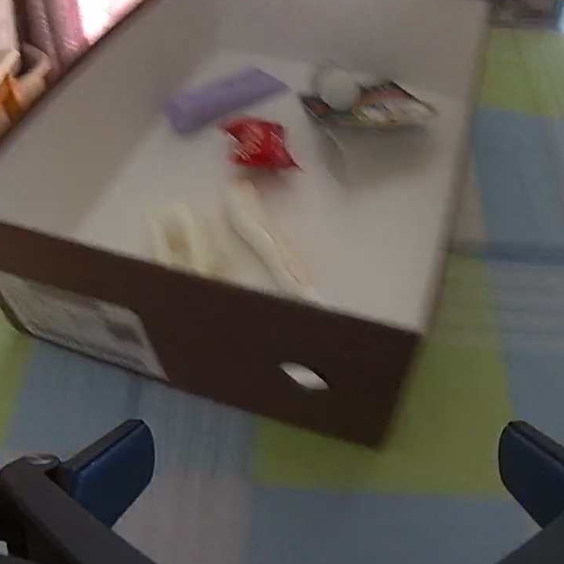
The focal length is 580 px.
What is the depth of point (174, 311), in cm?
24.5
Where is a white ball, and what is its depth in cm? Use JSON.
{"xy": [340, 84], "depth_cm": 44.6}
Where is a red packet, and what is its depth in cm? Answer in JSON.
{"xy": [258, 145], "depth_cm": 40.1}
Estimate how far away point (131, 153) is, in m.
0.42
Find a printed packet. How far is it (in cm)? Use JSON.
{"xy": [378, 107], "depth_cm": 44.4}
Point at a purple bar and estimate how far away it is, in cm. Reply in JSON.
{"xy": [227, 98], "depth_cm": 45.1}
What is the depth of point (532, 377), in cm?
33.3
